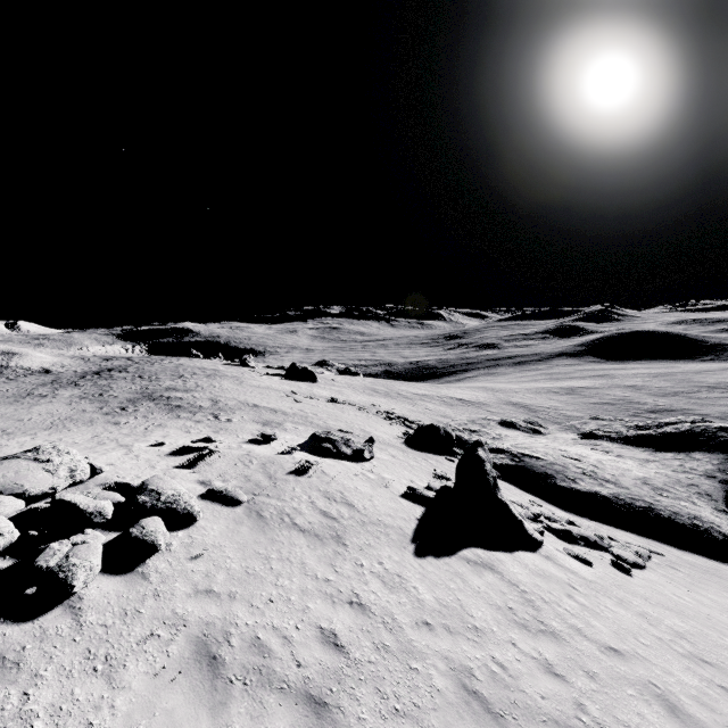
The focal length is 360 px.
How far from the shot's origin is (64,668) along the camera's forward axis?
4.86 meters

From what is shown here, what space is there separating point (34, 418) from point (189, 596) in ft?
80.8

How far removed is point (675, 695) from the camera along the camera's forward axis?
7.05 m

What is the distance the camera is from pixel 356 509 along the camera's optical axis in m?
11.3

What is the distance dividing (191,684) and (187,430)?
16873mm

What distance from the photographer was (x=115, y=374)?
4697cm

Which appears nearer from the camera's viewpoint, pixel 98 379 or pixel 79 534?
pixel 79 534

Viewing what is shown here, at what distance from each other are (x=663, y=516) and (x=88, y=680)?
24.9 metres

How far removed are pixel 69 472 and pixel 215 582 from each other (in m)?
4.74

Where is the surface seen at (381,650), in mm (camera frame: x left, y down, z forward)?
(-314, 5090, 6477)

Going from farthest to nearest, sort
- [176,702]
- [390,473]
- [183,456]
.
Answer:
[390,473] > [183,456] > [176,702]

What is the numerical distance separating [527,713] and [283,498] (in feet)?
23.6

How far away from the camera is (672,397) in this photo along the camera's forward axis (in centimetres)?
6134

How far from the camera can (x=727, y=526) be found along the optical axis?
19562 millimetres

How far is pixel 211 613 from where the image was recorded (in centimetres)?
634

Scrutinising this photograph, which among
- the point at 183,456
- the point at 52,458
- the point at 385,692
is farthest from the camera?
the point at 183,456

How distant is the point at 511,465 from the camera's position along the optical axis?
24.8 m

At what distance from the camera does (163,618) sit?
605 cm

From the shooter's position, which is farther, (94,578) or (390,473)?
(390,473)

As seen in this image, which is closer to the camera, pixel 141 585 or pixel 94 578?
pixel 94 578

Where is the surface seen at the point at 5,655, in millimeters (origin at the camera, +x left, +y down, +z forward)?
(4729, 3845, 4797)

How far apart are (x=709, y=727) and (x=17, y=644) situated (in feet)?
37.3

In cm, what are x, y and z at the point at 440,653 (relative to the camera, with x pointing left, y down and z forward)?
(-142, 536, 673)
